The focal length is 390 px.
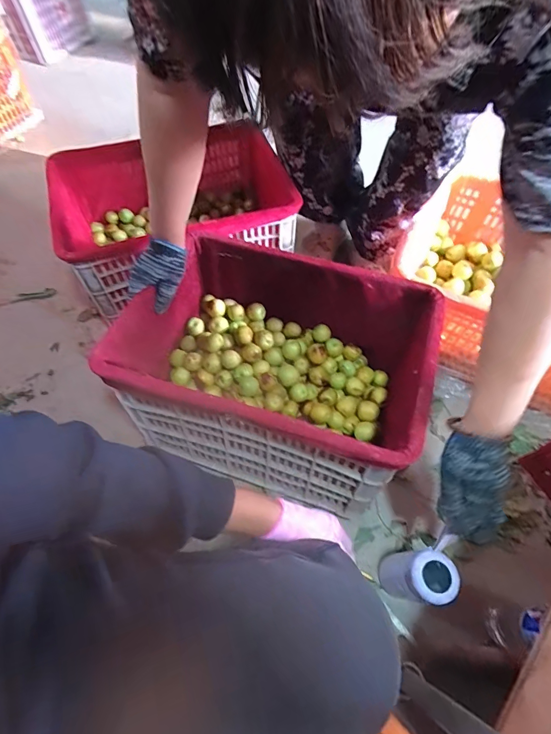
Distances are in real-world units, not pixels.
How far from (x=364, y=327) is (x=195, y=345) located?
35.0 centimetres

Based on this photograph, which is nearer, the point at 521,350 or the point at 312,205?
the point at 521,350

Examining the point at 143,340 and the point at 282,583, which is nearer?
the point at 282,583

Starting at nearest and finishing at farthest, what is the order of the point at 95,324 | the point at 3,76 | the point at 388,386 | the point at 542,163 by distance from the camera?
the point at 542,163, the point at 388,386, the point at 95,324, the point at 3,76

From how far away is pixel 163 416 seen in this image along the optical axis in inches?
25.90

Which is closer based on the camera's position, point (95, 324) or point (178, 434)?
point (178, 434)

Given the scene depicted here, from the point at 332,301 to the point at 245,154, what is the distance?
1.497 ft

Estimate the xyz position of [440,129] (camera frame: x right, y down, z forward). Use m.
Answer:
(0.251, -0.361, 0.587)

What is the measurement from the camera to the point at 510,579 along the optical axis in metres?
0.68

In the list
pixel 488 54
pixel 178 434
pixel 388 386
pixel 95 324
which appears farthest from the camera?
pixel 95 324

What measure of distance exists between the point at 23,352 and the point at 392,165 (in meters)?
0.94

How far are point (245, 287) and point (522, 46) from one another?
1.895ft

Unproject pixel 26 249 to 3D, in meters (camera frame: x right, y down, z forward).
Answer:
(-0.708, -0.334, 1.097)

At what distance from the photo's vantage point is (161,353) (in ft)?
2.46

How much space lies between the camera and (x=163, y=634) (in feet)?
1.01

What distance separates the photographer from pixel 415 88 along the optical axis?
0.21 metres

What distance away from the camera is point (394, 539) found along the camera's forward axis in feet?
2.36

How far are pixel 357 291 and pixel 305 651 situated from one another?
566mm

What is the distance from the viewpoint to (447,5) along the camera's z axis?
177 millimetres

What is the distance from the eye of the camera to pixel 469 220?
36.33 inches

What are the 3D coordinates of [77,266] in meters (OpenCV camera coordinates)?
(-0.373, -0.190, 0.728)

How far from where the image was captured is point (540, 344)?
1.370 ft

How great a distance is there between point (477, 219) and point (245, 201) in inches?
22.10
